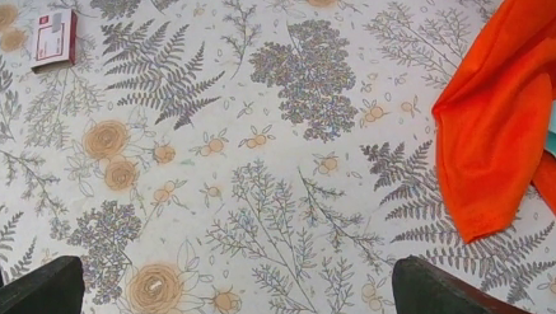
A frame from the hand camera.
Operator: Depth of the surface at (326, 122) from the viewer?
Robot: About 45.4 centimetres
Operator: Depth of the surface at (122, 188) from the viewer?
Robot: About 44.0 centimetres
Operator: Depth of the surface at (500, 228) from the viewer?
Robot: About 38.0 centimetres
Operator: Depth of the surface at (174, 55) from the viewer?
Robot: About 51.0 centimetres
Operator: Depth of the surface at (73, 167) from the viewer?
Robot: About 45.6 centimetres
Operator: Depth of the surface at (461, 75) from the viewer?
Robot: About 41.3 centimetres
